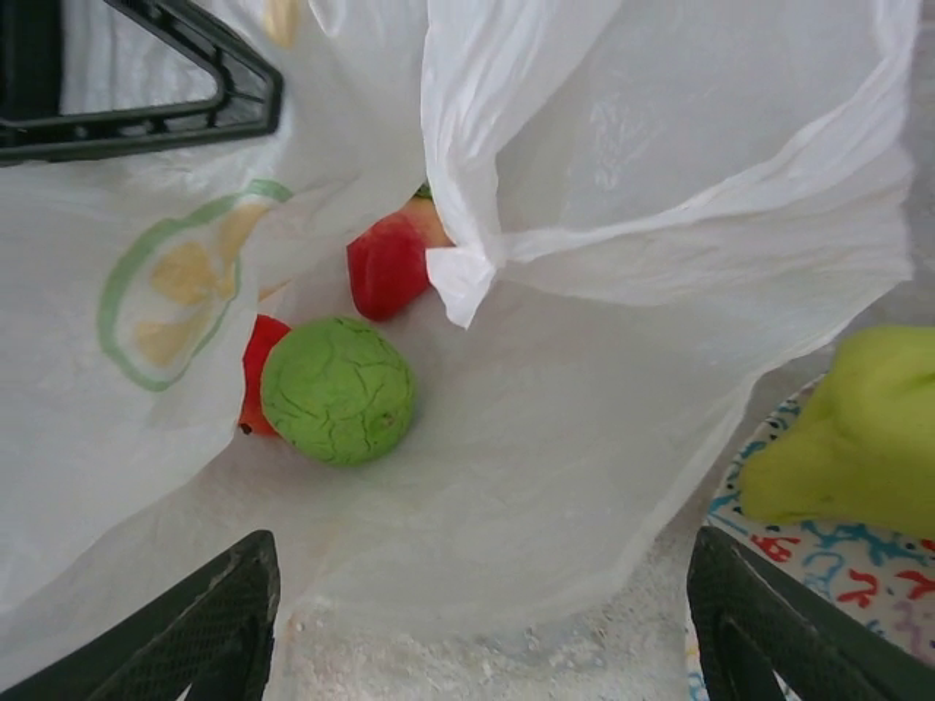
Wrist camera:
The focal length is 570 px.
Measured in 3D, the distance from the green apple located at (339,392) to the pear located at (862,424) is 0.188m.
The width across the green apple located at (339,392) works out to 0.071m.
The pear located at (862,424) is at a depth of 0.167m.
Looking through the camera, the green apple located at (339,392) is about 0.244m away.
